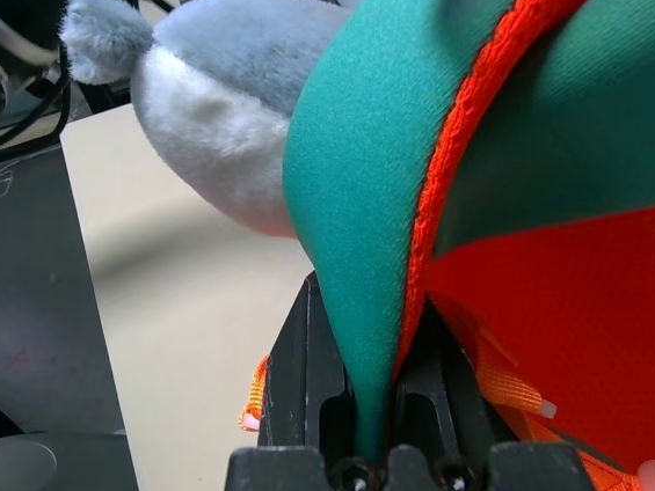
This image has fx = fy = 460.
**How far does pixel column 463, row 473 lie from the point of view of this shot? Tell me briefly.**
Depth: 2.5 in.

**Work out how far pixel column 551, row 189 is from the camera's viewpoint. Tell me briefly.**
The camera is 3.5 in from pixel column 551, row 189.

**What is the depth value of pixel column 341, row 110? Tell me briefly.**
Maybe 3.3 in.

